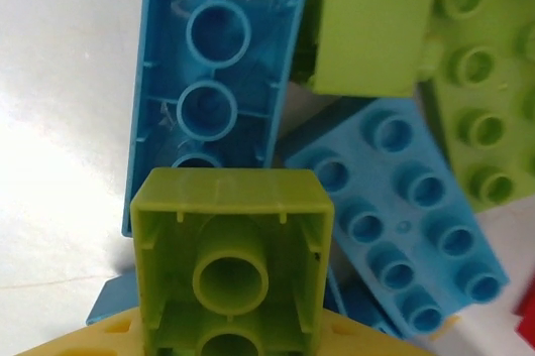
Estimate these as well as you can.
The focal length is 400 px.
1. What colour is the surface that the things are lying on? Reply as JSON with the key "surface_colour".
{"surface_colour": "white"}
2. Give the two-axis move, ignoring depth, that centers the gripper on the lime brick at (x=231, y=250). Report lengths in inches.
Shift 0.0 in to the right and 1.4 in up.
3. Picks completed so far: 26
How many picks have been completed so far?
26 picks
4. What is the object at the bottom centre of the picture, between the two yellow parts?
A green toy brick
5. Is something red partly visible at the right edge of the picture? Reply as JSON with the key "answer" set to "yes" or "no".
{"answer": "yes"}
